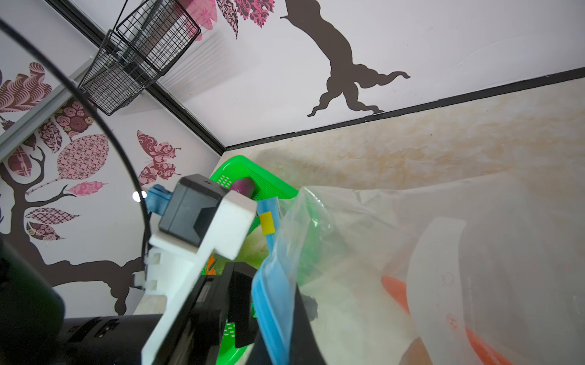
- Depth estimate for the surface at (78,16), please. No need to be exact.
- 0.55 metres
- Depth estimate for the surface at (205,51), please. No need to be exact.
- 0.54 metres
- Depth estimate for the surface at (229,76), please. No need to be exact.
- 0.58 metres
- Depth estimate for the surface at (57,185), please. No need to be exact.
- 0.54 metres
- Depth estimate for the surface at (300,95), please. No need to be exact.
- 0.54 metres
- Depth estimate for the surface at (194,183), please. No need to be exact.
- 0.11 metres
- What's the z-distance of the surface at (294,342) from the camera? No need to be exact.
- 0.06 metres
